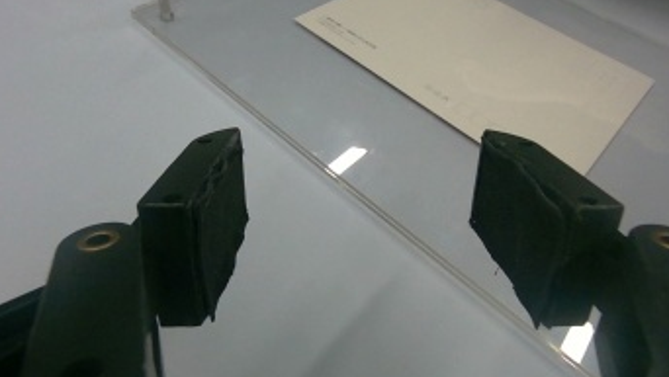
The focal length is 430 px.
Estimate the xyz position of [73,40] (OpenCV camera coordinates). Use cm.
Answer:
(-14.6, -8.3, 23.3)

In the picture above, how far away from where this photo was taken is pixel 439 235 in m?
0.178

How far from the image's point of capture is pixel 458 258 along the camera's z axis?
172mm

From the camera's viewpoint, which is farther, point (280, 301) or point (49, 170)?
point (49, 170)

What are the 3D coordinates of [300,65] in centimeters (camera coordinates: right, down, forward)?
(-1.9, -6.9, 23.7)

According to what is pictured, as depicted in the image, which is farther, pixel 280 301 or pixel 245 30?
pixel 245 30

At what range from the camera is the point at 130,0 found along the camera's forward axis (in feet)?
0.856

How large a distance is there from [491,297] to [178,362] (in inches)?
4.50

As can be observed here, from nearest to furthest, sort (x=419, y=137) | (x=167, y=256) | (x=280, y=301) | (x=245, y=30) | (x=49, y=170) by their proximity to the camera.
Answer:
(x=167, y=256) < (x=280, y=301) < (x=49, y=170) < (x=419, y=137) < (x=245, y=30)

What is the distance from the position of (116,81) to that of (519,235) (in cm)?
20.8

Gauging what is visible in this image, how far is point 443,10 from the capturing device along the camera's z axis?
0.285 metres

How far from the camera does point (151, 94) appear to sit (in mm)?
213

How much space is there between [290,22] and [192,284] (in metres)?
0.220

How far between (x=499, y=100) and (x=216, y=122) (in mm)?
153

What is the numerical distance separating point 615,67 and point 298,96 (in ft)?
0.666

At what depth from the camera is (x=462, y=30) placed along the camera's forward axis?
0.896 feet

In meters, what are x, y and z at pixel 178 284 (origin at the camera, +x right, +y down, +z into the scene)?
(-0.029, 0.018, 0.078)

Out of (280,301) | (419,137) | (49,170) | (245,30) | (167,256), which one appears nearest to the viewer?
(167,256)

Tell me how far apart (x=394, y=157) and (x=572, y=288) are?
128 mm

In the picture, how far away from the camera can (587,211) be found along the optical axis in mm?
73

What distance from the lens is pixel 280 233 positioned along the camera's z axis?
0.172 m

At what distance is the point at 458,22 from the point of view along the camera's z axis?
278 mm

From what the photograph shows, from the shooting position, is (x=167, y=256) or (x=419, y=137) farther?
(x=419, y=137)
